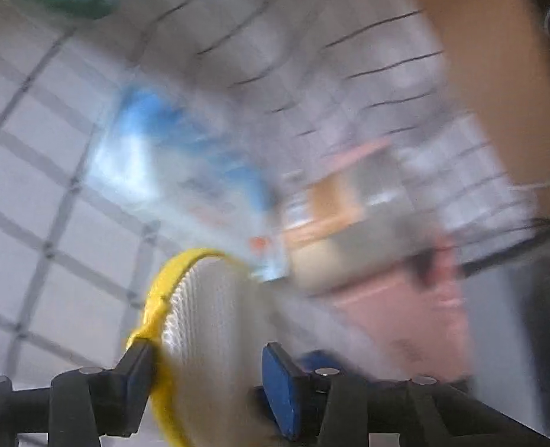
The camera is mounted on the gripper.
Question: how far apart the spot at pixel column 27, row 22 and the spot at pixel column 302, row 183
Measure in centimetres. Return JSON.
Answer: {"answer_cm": 26}

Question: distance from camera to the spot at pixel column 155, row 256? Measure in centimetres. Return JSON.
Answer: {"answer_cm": 21}

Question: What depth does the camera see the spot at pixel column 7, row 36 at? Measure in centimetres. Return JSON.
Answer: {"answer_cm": 19}

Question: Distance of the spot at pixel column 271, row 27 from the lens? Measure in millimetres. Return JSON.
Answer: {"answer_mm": 355}

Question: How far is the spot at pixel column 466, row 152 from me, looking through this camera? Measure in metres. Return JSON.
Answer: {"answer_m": 0.52}

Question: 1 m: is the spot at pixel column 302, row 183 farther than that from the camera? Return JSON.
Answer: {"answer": false}

